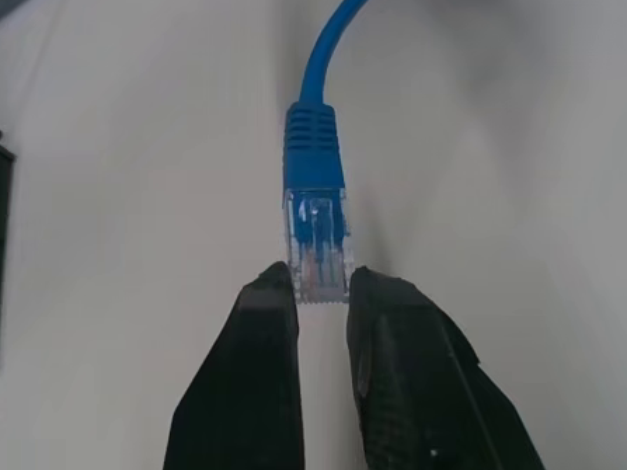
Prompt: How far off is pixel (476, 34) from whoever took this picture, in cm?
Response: Maybe 20.6 cm.

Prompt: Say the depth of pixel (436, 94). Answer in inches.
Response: Maybe 7.9 in.

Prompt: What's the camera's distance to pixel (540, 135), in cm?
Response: Roughly 17.4 cm.

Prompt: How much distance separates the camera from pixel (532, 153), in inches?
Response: Depth: 6.8 in.

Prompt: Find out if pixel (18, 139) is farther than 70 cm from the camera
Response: no

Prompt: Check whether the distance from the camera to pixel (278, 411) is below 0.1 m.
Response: yes

